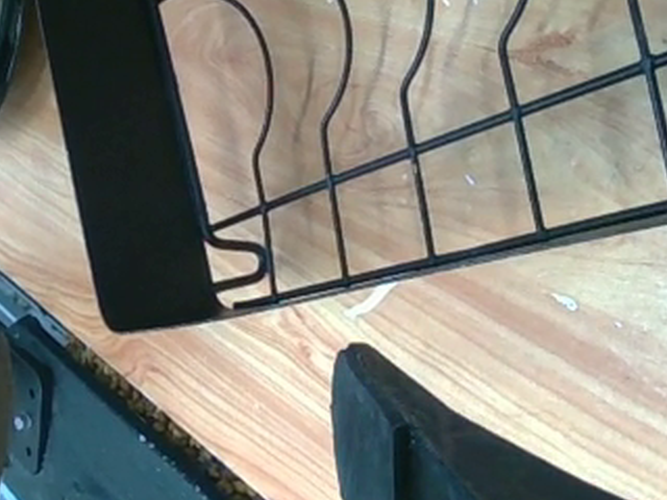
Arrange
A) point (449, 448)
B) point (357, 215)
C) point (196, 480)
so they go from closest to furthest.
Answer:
point (449, 448) → point (357, 215) → point (196, 480)

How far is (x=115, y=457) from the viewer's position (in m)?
0.456

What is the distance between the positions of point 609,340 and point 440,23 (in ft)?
0.346

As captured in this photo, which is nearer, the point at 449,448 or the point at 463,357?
the point at 449,448

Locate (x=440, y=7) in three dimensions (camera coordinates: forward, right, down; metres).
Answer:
(0.279, 0.032, -0.074)

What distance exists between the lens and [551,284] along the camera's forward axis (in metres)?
0.266

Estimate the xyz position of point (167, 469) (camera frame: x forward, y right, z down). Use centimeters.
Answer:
(42.5, -8.1, 10.6)

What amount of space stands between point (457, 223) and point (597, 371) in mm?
60

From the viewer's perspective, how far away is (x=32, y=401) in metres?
0.503

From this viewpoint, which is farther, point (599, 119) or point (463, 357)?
point (463, 357)

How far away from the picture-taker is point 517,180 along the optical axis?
0.270m

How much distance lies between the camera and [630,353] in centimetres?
25.3

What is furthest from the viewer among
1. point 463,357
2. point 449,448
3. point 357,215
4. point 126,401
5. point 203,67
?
point 126,401

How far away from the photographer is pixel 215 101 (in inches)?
14.16

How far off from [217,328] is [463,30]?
0.169m

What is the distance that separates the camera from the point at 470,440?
99mm

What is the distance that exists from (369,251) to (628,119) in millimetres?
100

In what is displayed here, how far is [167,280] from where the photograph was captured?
0.325m

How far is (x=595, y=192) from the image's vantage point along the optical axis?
25.3cm

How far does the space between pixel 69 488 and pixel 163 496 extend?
0.093 m

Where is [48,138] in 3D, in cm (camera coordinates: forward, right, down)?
(45.9, -15.1, -5.9)

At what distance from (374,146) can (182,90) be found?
0.357 feet

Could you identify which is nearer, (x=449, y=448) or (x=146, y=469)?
(x=449, y=448)
